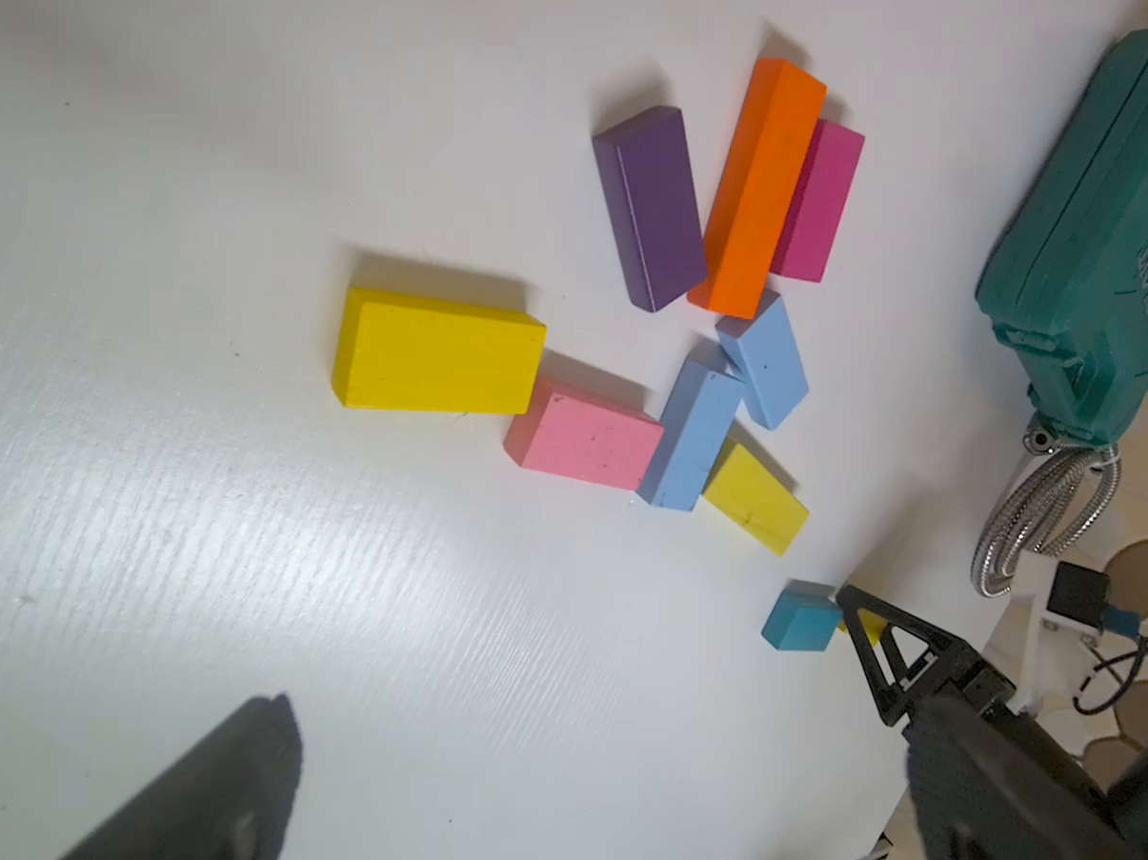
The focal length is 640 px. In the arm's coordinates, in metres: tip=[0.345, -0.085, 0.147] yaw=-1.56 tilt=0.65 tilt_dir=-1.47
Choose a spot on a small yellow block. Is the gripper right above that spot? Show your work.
Small yellow block: pixel (432, 355)
Going straight down, the gripper lands at: (339, 401)
Error right in the picture ≈ 0.024 m
Error up in the picture ≈ 0.013 m
Picture right, in the arm's axes = (cos(yaw), sin(yaw)) = (cos(-1.56), sin(-1.56)) = (0.011, -1.000)
Picture up, in the arm's axes = (-sin(yaw), cos(yaw)) = (1.000, 0.011)
Move = error right × picture right + error up × picture up = 0.024 × (0.011, -1.000) + 0.013 × (1.000, 0.011) = (0.013, -0.024) m
Goal = tip + move = (0.345, -0.085) + (0.013, -0.024) = (0.358, -0.109) m
Distance to move = √(0.013² + (-0.024)²) = 0.027 m
Lined up (within 0.02 m)? 0.027 ≥ 0.02, so no
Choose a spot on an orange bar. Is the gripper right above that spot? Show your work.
Orange bar: pixel (781, 109)
Going straight down, the gripper lands at: (339, 401)
Error right in the picture ≈ 0.164 m
Error up in the picture ≈ 0.072 m
Picture right, in the arm's axes = (cos(yaw), sin(yaw)) = (cos(-1.56), sin(-1.56)) = (0.011, -1.000)
Picture up, in the arm's axes = (-sin(yaw), cos(yaw)) = (1.000, 0.011)
Move = error right × picture right + error up × picture up = 0.164 × (0.011, -1.000) + 0.072 × (1.000, 0.011) = (0.074, -0.163) m
Goal = tip + move = (0.345, -0.085) + (0.074, -0.163) = (0.419, -0.248) m
Distance to move = √(0.074² + (-0.163)²) = 0.179 m
Lined up (within 0.02 m)? 0.179 ≥ 0.02, so no
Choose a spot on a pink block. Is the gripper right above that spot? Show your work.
Pink block: pixel (819, 200)
Going straight down, the gripper lands at: (339, 401)
Error right in the picture ≈ 0.192 m
Error up in the picture ≈ 0.038 m
Picture right, in the arm's axes = (cos(yaw), sin(yaw)) = (cos(-1.56), sin(-1.56)) = (0.011, -1.000)
Picture up, in the arm's axes = (-sin(yaw), cos(yaw)) = (1.000, 0.011)
Move = error right × picture right + error up × picture up = 0.192 × (0.011, -1.000) + 0.038 × (1.000, 0.011) = (0.040, -0.192) m
Goal = tip + move = (0.345, -0.085) + (0.040, -0.192) = (0.385, -0.277) m
Distance to move = √(0.040² + (-0.192)²) = 0.196 m
Lined up (within 0.02 m)? 0.196 ≥ 0.02, so no
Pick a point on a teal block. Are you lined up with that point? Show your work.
Teal block: pixel (800, 625)
Going straight down, the gripper lands at: (339, 401)
Error right in the picture ≈ 0.230 m
Error up in the picture ≈ -0.201 m
Picture right, in the arm's axes = (cos(yaw), sin(yaw)) = (cos(-1.56), sin(-1.56)) = (0.011, -1.000)
Picture up, in the arm's axes = (-sin(yaw), cos(yaw)) = (1.000, 0.011)
Move = error right × picture right + error up × picture up = 0.230 × (0.011, -1.000) + (-0.201) × (1.000, 0.011) = (-0.198, -0.232) m
Goal = tip + move = (0.345, -0.085) + (-0.198, -0.232) = (0.147, -0.317) m
Distance to move = √((-0.198)² + (-0.232)²) = 0.305 m
Lined up (within 0.02 m)? 0.305 ≥ 0.02, so no
